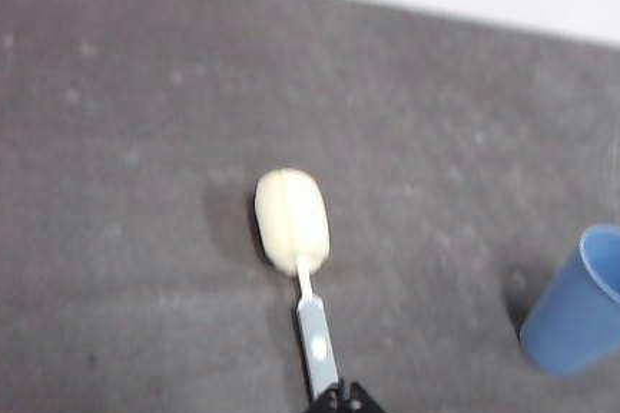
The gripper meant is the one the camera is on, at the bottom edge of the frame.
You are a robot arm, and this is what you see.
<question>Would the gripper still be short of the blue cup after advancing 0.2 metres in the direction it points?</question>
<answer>Yep</answer>
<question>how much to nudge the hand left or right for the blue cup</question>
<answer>For the blue cup: 0.177 metres to the right.</answer>
